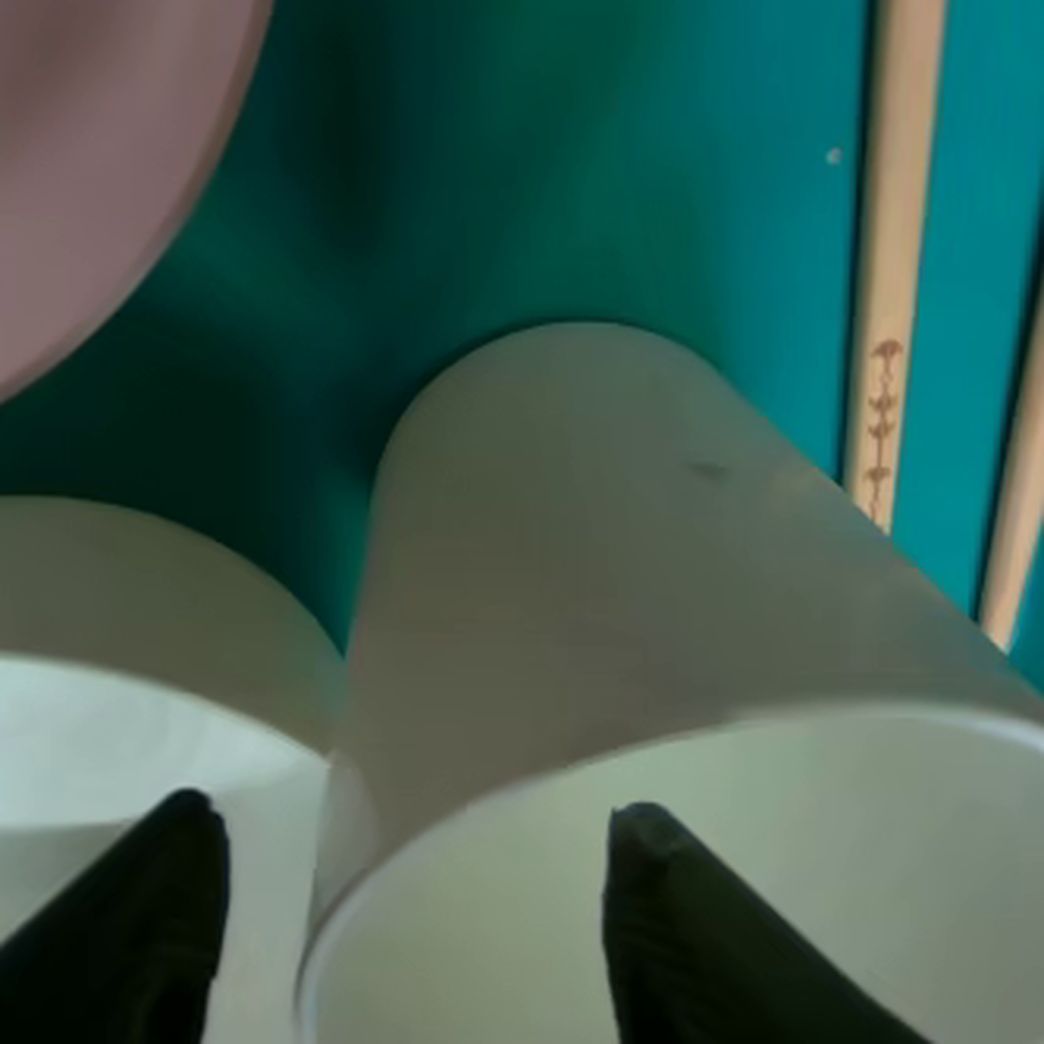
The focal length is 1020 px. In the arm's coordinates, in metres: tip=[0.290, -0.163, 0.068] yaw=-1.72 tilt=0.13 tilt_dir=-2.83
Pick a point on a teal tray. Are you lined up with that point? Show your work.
Teal tray: pixel (553, 123)
Spot straight below the gripper: (391, 490)
Offset right in the picture ~ 0.021 m
Offset up in the picture ~ 0.049 m
Picture right, in the arm's axes = (cos(yaw), sin(yaw)) = (cos(-1.72), sin(-1.72)) = (-0.149, -0.989)
Picture up, in the arm's axes = (-sin(yaw), cos(yaw)) = (0.989, -0.149)
Move = offset right * picture right + offset up * picture up = 0.021 * (-0.149, -0.989) + 0.049 * (0.989, -0.149) = (0.045, -0.028) m
New position = tip + move = (0.290, -0.163) + (0.045, -0.028) = (0.335, -0.191) m
Distance to move = sqrt(0.045**2 + (-0.028)**2) = 0.053 m
Lined up (within 0.02 m)? 0.053 >= 0.02, so no
